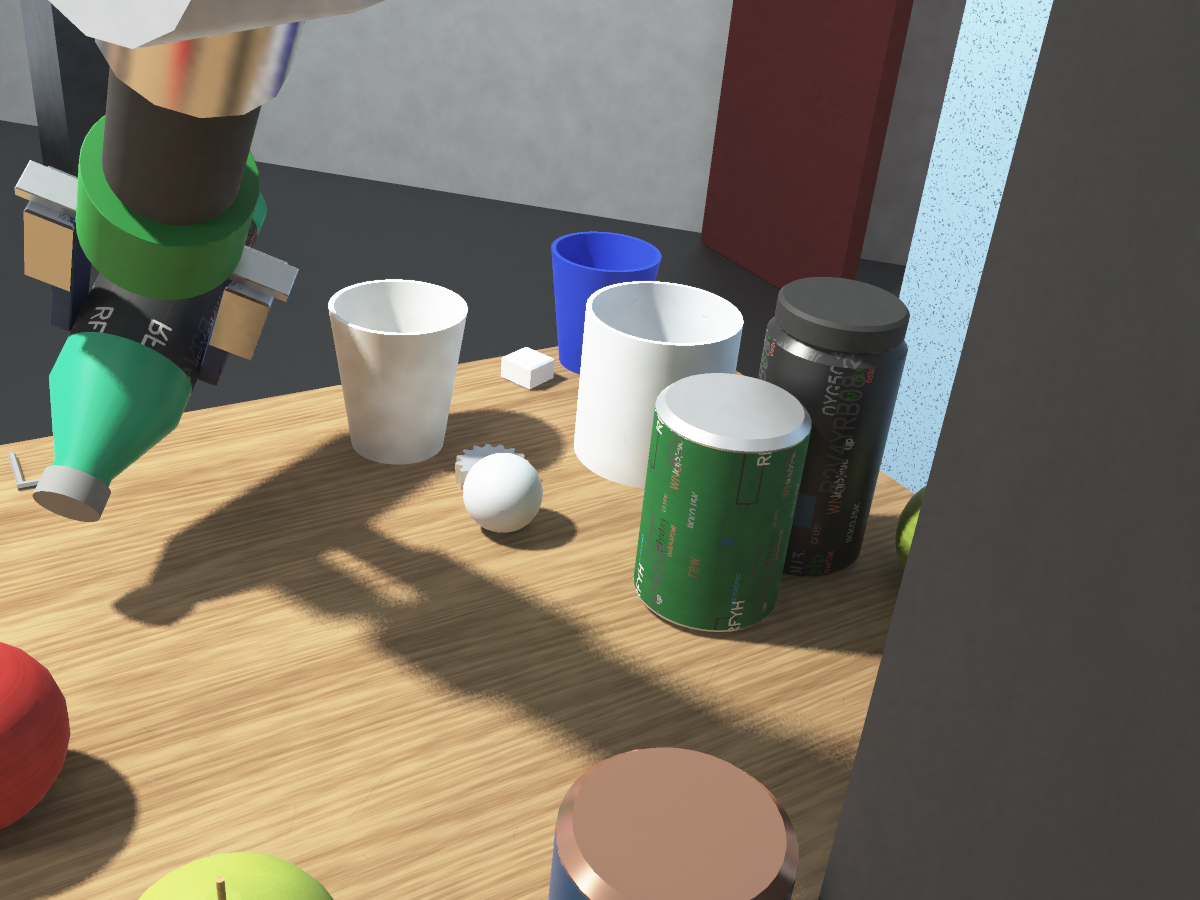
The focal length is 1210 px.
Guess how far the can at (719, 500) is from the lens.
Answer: Approx. 55.4 cm.
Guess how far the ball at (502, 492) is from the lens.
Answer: Approx. 63.0 cm.
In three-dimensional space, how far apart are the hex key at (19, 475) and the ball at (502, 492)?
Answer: Approx. 26.5 cm.
